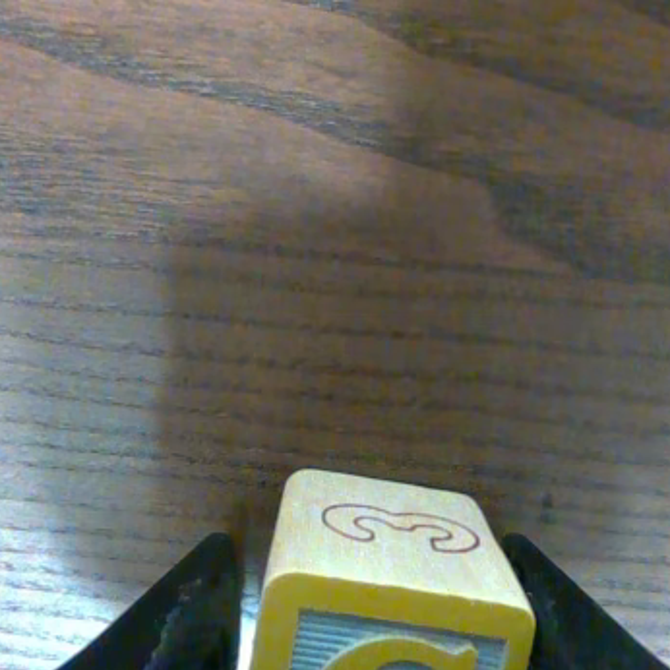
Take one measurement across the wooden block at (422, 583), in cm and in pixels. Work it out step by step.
Real size ≈ 2.9 cm
Edge pixels: (264, 583), (517, 583)
Size in the image = 517 - 264 = 253 px
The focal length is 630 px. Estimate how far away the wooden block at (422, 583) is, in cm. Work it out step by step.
Distance from the camera = focal length · real size / size in the image = 630 · 2.9 / 253 = 7.2 cm
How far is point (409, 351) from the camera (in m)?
0.09
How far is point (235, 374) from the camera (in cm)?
9.2
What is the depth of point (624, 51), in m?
0.09
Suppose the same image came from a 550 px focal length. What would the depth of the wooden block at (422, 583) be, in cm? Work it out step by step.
Distance from the camera = focal length · real size / size in the image = 550 · 2.9 / 253 = 6.3 cm
